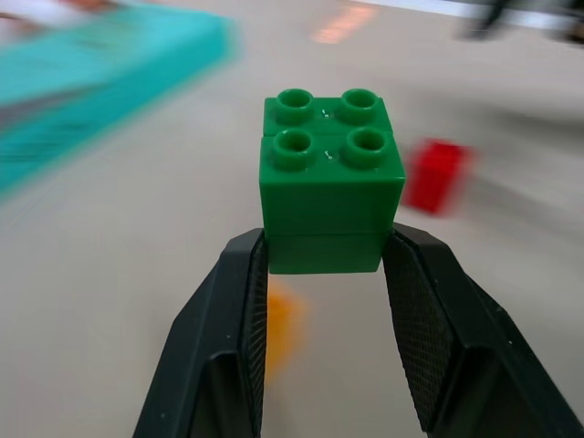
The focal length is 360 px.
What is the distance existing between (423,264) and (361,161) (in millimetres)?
27

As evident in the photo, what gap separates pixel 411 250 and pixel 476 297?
0.063 ft

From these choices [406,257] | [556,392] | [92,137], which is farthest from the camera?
[92,137]

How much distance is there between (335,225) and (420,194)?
153 millimetres

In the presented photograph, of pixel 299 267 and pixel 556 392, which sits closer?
pixel 556 392

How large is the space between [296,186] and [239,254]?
0.020 metres

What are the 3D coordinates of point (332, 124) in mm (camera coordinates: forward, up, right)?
(93, 25, 10)

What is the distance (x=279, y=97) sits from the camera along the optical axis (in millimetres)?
95

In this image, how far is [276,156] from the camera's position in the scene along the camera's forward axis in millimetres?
84

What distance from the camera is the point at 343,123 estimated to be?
0.093 metres

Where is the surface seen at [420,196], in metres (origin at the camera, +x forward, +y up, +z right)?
(0.229, 0.015, 0.082)

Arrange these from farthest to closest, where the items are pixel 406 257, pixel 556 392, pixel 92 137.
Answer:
pixel 92 137 → pixel 406 257 → pixel 556 392

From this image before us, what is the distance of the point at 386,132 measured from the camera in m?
0.090

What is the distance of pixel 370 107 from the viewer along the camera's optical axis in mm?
92

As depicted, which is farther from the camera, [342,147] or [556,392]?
[342,147]

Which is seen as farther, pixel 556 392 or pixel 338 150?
pixel 338 150

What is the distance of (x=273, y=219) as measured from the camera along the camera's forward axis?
0.092 metres

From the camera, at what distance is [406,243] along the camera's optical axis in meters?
0.086

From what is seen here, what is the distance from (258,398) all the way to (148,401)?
24 millimetres

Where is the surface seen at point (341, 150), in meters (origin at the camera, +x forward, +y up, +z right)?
(0.088, 0.017, 0.012)

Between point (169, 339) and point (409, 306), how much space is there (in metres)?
0.050

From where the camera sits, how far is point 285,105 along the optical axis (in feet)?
0.318

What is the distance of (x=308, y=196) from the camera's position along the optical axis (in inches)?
3.36
